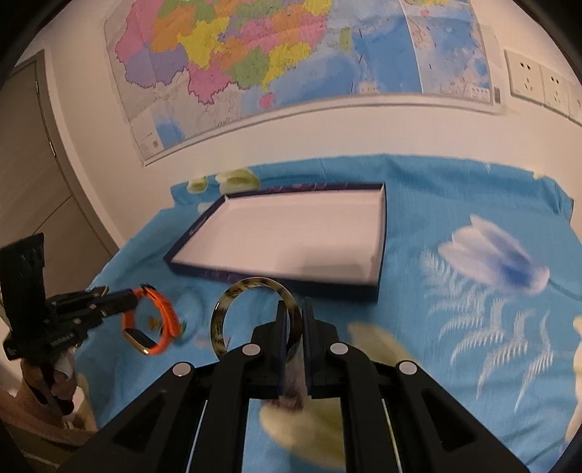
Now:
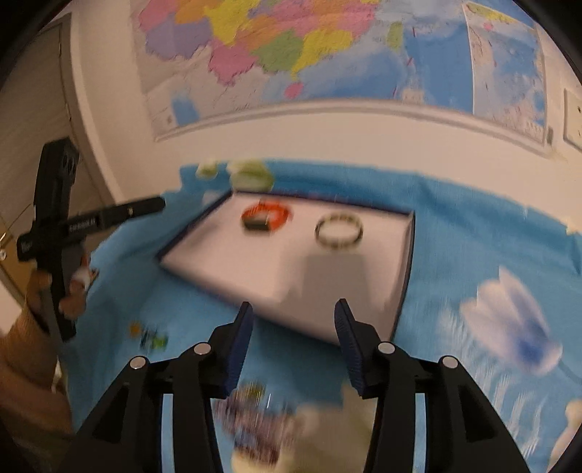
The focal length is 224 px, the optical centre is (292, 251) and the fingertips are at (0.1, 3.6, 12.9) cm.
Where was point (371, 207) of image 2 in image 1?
[346, 187]
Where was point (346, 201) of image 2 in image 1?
[324, 187]
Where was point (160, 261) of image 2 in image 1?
[169, 262]
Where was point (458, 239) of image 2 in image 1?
[429, 199]
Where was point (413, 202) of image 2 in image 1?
[383, 177]
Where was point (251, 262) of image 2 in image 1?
[252, 248]
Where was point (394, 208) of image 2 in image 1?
[367, 184]
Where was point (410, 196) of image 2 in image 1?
[380, 172]
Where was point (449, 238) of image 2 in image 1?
[420, 199]
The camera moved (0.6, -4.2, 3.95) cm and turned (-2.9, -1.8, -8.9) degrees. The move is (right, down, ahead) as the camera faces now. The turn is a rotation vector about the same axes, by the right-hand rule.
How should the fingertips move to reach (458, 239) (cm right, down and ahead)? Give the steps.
In image 1: (429, 199)
Lens distortion: too large to triangulate
Estimated depth ≈ 23.3 cm
Right of the camera ≈ 21.8 cm
Down from the camera ≈ -1.5 cm
From the fingertips = (right, down, depth) − fingertips = (21.8, -1.5, 23.3) − (0.1, 3.6, 12.9) = (21.7, -5.1, 10.4) cm
Would closing now pinch that exact spot? no
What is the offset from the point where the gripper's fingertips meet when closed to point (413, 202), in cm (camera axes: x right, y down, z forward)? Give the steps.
In image 1: (383, 177)
Lens distortion: large, but it mostly cancels out here
Corrected for the turn = (383, 177) rotated by (2.9, 1.8, 8.9) degrees = (405, 179)
Parallax in y = 179 − 202 = -23 px
Pixels from centre = 179 − 251 = -72 px
Depth = (focal length × move down − pixels from centre × move ahead) / parallax = (224 × (-4.2) − (-72) × 3.95) / (-23) = (-940.8 − (-284.4)) / (-23) = -656.4 / (-23) = 28.5 cm
Right of the camera ≈ 17.5 cm
Down from the camera ≈ -7.1 cm
From the fingertips = (right, down, depth) − fingertips = (17.5, -7.1, 28.5) − (0.1, 3.6, 12.9) = (17.4, -10.7, 15.6) cm
Would closing now pinch that exact spot? no
